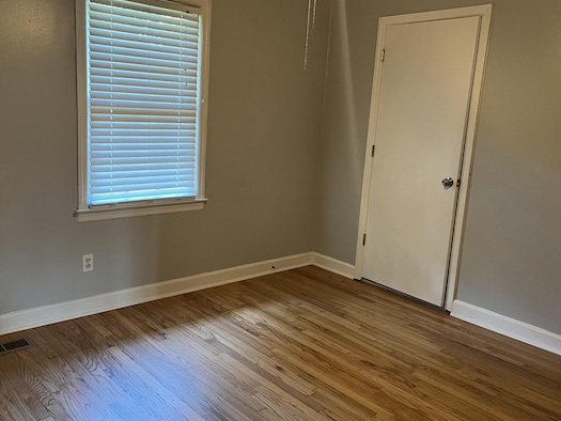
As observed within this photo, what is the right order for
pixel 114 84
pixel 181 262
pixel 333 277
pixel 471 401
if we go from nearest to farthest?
pixel 471 401 < pixel 114 84 < pixel 181 262 < pixel 333 277

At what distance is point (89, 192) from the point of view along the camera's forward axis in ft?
10.3

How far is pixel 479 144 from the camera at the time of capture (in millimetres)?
3425

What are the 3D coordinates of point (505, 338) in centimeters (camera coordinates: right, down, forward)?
(152, 86, 337)

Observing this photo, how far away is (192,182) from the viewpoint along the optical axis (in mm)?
3664

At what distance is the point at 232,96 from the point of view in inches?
148

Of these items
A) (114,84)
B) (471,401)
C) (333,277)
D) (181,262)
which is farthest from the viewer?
(333,277)

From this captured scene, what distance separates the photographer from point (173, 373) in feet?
8.72

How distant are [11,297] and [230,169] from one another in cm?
175

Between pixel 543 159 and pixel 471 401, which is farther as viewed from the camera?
pixel 543 159

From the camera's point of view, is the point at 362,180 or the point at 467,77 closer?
the point at 467,77

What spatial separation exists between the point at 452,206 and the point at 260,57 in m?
1.85

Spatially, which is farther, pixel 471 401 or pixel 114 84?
pixel 114 84

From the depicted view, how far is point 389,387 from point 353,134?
223 centimetres

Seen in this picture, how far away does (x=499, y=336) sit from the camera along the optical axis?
11.1ft

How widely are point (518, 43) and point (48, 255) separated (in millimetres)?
3259

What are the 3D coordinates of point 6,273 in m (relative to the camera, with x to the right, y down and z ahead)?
(-1.61, 0.37, 2.90)

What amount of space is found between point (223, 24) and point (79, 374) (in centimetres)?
251

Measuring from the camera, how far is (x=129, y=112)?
3.21m

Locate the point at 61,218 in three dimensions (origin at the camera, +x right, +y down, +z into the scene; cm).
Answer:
(-136, 5, 305)

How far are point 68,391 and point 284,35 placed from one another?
299 cm

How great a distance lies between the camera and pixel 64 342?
291 cm

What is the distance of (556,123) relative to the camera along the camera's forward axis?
120 inches
